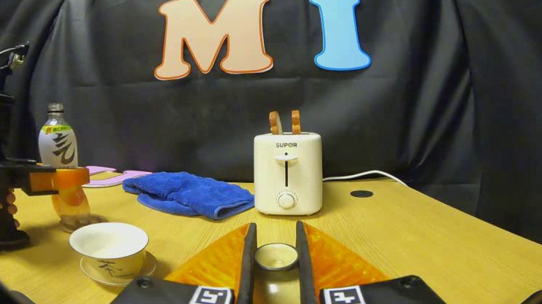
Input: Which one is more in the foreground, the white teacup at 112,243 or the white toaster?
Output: The white teacup
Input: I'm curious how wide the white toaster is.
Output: 4.9in
